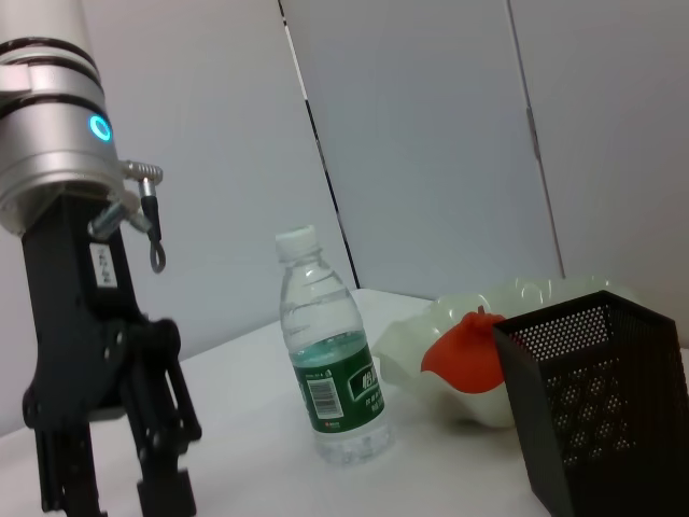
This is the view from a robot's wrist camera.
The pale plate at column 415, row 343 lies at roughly 23.4 in from the camera.
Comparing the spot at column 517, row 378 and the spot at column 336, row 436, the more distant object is the spot at column 336, row 436.
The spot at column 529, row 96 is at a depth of 23.1 in.
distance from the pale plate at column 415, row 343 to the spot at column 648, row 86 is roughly 11.1 in
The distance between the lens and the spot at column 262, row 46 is 35.0 in.
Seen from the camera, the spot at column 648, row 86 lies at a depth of 19.2 in.
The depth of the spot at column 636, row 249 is 21.4 in.
